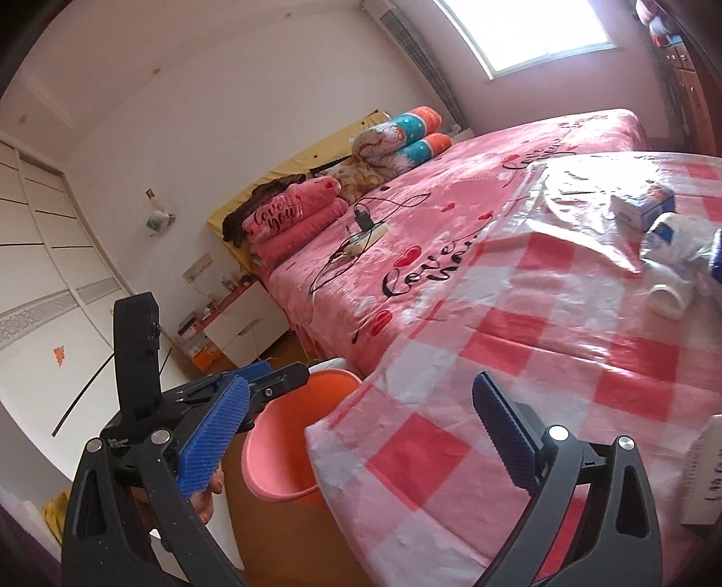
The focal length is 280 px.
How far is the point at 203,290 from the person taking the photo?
6.258 ft

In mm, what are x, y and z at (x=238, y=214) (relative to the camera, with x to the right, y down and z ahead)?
(-779, -521, 1544)

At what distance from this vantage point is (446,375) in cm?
20.3

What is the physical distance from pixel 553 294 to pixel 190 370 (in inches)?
85.93

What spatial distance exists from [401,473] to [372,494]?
0.025 metres

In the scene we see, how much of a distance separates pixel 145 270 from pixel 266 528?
1.935 m

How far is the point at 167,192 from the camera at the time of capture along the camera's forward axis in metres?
1.631

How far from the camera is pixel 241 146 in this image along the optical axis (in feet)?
6.054

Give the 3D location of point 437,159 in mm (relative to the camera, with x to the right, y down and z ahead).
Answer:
(510, -963, 1699)

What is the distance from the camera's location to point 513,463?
0.069 meters

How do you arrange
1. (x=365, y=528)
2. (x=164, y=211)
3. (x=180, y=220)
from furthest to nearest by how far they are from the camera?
1. (x=180, y=220)
2. (x=164, y=211)
3. (x=365, y=528)

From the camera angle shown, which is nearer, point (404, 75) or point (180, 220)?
point (180, 220)

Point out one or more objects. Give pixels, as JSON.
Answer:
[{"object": "white carton", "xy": [704, 469]}]

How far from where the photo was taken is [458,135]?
220.6 cm

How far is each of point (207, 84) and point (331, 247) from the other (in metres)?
2.013

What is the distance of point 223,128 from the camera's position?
1.735m

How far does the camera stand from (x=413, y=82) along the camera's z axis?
2.379 m

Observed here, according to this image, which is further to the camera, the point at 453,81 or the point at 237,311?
the point at 453,81
